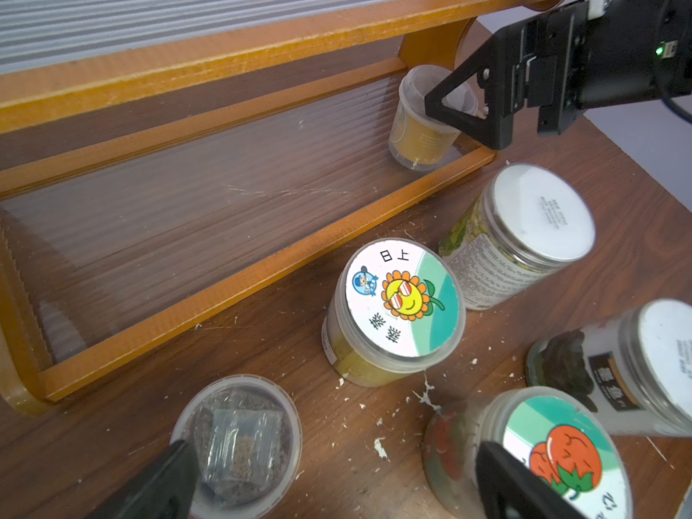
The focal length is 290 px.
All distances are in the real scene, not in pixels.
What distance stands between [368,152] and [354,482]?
1.032 ft

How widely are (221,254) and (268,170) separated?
0.11 metres

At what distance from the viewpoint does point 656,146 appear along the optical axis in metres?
0.49

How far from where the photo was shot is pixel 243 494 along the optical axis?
138mm

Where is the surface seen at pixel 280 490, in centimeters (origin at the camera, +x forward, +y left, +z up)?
(14.2, 3.4, -11.2)

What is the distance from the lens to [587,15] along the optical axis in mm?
198

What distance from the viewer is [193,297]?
0.728 feet

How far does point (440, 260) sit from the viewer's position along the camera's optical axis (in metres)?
0.20

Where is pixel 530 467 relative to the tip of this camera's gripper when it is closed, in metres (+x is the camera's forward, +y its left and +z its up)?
(0.064, -0.104, -0.048)

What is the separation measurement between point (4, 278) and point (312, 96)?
1.120ft

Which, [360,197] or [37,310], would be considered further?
[360,197]

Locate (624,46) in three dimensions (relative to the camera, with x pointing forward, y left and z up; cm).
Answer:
(18.8, -16.2, 11.6)

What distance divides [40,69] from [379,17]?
0.17 m

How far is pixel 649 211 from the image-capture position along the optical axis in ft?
1.46

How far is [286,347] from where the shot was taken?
23.9 centimetres

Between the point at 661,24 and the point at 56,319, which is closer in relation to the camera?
the point at 661,24

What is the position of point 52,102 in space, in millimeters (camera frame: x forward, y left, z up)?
(109, 111, 56)

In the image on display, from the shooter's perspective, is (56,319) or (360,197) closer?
(56,319)

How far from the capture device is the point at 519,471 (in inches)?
2.90

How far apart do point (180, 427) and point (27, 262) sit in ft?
0.65

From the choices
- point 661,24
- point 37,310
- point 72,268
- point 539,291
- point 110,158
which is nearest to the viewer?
point 661,24

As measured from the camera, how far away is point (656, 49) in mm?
178

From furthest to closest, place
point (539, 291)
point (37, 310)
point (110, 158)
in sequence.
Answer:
point (539, 291) > point (110, 158) > point (37, 310)

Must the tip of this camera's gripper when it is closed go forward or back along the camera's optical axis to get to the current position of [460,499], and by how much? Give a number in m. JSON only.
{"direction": "forward", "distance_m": 0.089}

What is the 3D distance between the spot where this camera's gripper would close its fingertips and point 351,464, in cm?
14.9

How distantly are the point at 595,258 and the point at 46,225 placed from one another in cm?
57.7

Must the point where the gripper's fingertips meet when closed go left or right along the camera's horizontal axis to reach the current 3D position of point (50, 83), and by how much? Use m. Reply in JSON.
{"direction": "left", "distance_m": 0.108}
